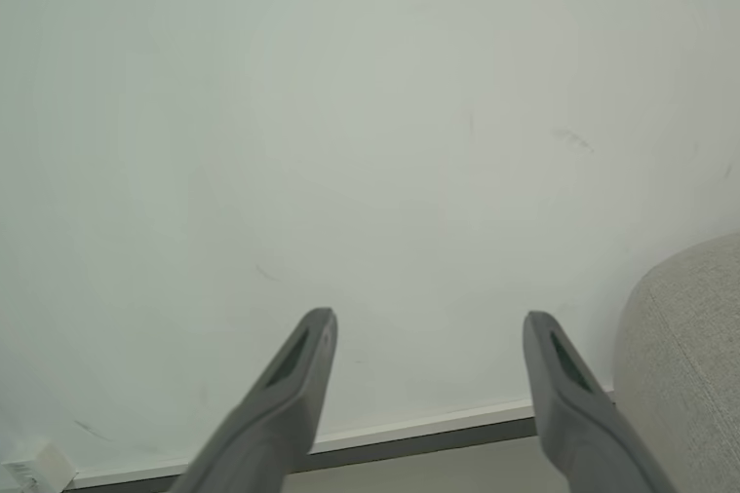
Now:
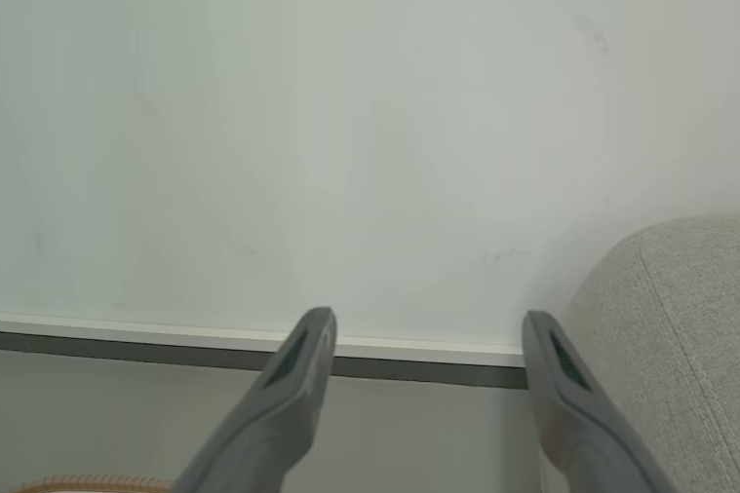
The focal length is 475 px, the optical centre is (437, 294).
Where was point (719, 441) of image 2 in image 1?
[715, 411]
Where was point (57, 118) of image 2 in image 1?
[207, 302]
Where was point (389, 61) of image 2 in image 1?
[428, 201]
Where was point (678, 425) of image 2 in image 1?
[690, 408]
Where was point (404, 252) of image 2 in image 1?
[476, 333]
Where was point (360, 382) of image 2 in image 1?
[469, 450]
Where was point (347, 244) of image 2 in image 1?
[430, 337]
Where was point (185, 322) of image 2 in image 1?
[319, 432]
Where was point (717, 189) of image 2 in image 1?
[713, 215]
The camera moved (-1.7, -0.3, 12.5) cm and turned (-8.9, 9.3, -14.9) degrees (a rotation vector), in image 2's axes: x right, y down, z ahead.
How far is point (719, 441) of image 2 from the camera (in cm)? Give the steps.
Match in image 1: (715, 411)
Lens distortion: small
Without the rotation = (715, 411) rotated by (8.9, -9.3, 14.9) degrees = (588, 381)
Shift in x = 588 - 719 = -131 px
Pixels from centre = 588 - 437 = 151 px
Depth = (focal length * move right - pixels from centre * move ahead) / shift = (475 * (-1.7) - 151 * 12.5) / (-131) = (-807.5 - 1887.5) / (-131) = -2695 / (-131) = 20.6 cm
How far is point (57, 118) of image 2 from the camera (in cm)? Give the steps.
Match in image 1: (207, 302)
Lens distortion: too large to triangulate
Depth by eye: about 48.4 cm
